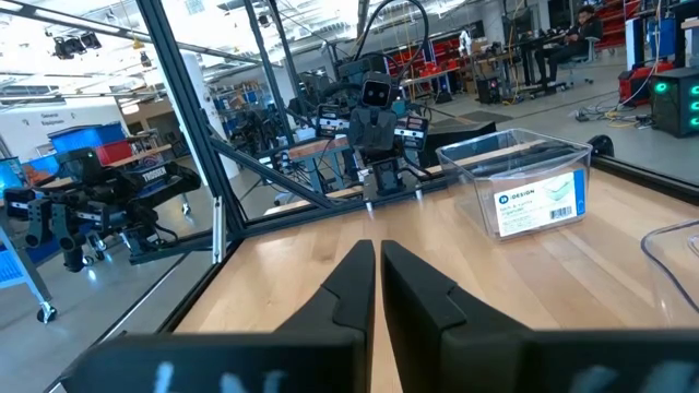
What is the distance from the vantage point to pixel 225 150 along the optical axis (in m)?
0.737

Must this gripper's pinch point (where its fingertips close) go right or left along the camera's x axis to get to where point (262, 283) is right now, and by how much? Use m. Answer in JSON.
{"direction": "left", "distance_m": 0.147}

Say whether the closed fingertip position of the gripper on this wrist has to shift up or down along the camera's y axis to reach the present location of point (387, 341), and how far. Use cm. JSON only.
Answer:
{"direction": "down", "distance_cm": 13.1}

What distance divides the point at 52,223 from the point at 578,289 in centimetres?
91.9

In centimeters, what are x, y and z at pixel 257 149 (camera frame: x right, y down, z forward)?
(-55.2, -26.9, 213.6)

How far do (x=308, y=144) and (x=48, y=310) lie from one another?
99.20 inches

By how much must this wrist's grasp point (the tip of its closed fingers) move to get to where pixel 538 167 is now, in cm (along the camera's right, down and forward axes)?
(23.1, -5.1, 33.3)

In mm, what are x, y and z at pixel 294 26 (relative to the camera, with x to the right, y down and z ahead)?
(-682, -2112, 4438)

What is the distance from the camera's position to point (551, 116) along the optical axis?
14.117ft

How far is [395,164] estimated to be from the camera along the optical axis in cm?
74.6

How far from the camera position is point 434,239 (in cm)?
53.9

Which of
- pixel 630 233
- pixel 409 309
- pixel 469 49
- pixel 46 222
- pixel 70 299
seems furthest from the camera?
pixel 469 49

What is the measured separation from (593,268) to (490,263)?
106 mm

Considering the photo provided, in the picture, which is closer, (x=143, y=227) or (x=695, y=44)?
(x=143, y=227)

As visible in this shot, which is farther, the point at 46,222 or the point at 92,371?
the point at 46,222

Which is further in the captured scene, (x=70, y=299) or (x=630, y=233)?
(x=70, y=299)

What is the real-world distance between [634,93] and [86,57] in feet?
20.698

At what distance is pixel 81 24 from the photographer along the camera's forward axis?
127.16 inches

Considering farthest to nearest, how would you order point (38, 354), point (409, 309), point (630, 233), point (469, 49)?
point (469, 49) → point (38, 354) → point (630, 233) → point (409, 309)

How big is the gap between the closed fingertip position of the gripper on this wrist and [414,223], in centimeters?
51.9

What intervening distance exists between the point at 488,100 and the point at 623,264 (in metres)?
5.562

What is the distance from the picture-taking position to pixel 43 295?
106.50 inches

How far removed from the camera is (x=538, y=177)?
0.437 meters

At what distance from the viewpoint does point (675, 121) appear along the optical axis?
282.6cm

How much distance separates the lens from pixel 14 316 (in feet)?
9.556

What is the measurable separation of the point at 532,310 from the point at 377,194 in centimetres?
44.0

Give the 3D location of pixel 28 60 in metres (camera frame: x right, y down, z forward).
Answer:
(-3.649, -1.517, 3.980)
